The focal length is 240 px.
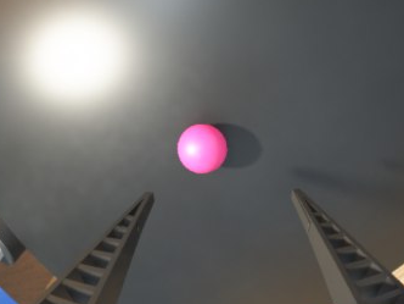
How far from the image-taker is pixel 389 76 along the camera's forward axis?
0.573ft

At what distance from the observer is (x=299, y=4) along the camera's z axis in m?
0.16

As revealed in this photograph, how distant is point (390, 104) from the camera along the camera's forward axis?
0.18 meters

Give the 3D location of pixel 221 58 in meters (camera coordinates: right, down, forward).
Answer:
(0.015, -0.077, 0.185)

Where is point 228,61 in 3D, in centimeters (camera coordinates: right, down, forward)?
(2.1, -7.4, 18.5)

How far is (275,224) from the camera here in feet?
0.80

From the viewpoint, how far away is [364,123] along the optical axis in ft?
0.64

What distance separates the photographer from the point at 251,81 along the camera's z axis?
0.19 meters

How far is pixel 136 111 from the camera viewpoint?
8.17 inches

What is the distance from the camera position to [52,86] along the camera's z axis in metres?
0.20

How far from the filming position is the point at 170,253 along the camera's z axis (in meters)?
0.27

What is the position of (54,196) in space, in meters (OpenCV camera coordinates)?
(-0.184, 0.059, 0.256)
